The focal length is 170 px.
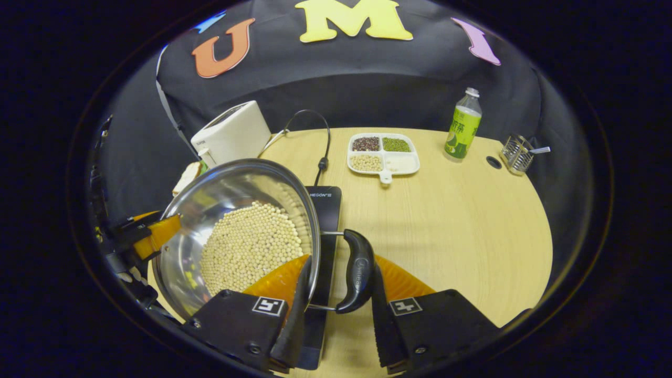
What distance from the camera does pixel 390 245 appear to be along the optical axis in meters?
0.24

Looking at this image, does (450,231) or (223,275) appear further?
(450,231)

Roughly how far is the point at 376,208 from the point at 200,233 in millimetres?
315

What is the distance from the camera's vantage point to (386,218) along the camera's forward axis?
0.913 ft

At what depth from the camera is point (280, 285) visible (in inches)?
3.46

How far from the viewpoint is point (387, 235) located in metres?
0.26

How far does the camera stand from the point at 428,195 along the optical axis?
0.29 metres

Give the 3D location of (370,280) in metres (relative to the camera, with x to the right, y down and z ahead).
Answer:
(0.023, 0.070, 0.103)

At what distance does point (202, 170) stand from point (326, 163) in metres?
0.39

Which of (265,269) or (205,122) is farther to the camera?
(205,122)

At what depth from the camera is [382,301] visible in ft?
0.23

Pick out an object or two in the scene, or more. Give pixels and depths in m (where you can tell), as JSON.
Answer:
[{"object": "wire holder", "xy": [517, 153]}, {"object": "wooden table", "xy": [462, 220], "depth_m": 0.245}, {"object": "green bottle", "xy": [462, 126], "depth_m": 0.264}, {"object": "black induction cooktop", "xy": [326, 202], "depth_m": 0.245}]

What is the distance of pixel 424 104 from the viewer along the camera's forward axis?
0.46 metres

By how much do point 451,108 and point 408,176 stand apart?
431mm

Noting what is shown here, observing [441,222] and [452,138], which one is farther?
[452,138]

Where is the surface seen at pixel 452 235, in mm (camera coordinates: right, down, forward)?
(198, 82, 231)

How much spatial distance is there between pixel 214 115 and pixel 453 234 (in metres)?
0.90

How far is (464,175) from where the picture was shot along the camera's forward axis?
0.31 meters
